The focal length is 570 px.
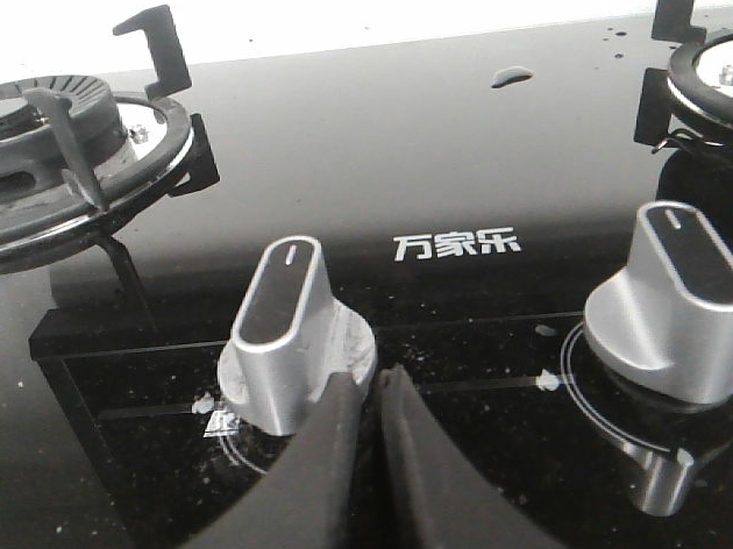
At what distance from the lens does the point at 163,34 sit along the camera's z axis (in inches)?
13.18

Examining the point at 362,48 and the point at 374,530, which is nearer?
the point at 374,530

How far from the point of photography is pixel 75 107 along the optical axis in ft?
0.940

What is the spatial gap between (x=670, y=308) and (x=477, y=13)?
0.437 metres

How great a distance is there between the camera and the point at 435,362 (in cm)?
17.4

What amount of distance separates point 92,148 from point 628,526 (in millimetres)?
272

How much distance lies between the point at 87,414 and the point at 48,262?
9.9 centimetres

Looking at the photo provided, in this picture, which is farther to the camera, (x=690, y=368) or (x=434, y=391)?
(x=434, y=391)

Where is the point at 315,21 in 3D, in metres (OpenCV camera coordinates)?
(-0.045, -0.226, 0.507)

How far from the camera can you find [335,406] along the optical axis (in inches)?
3.62

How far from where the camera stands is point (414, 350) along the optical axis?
179 millimetres

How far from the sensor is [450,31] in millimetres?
502

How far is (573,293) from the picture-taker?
0.192 meters

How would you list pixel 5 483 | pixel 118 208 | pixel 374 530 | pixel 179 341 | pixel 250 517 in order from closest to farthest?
1. pixel 250 517
2. pixel 374 530
3. pixel 5 483
4. pixel 179 341
5. pixel 118 208

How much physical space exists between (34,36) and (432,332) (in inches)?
20.58

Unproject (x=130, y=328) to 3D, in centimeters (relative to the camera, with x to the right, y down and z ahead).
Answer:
(-8.2, 1.9, 20.3)

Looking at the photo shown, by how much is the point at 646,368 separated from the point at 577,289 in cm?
5.4

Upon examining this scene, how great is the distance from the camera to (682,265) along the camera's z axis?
0.443ft

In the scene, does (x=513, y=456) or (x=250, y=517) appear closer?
(x=250, y=517)

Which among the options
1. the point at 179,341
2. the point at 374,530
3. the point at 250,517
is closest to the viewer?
the point at 250,517

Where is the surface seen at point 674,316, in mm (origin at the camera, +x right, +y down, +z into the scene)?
(71, 10, 133)

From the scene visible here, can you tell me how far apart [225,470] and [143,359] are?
5.7 cm

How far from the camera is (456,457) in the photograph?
7.8cm
